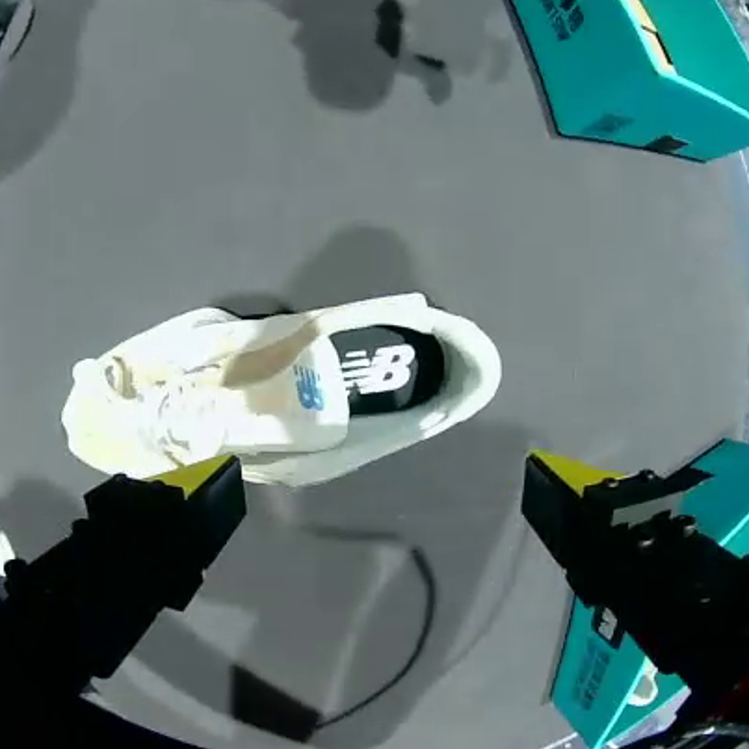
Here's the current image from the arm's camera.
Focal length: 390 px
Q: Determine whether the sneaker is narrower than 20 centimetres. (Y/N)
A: Y
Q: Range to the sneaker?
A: 19.7 centimetres
